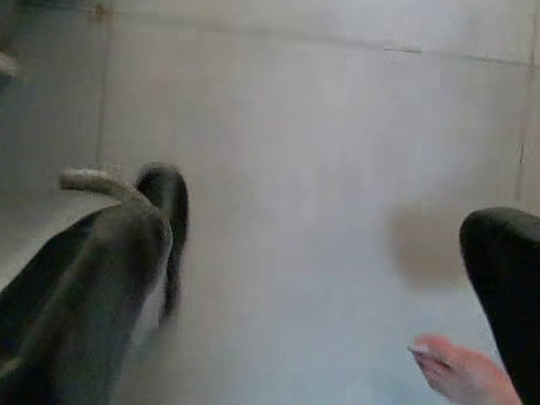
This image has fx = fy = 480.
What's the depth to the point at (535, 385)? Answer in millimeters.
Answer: 78
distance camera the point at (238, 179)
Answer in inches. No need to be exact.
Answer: 25
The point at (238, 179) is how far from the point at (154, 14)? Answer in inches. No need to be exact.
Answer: 10
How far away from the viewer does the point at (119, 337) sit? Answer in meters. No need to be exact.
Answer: 0.08
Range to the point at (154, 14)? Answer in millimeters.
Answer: 609
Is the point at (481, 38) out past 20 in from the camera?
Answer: Yes
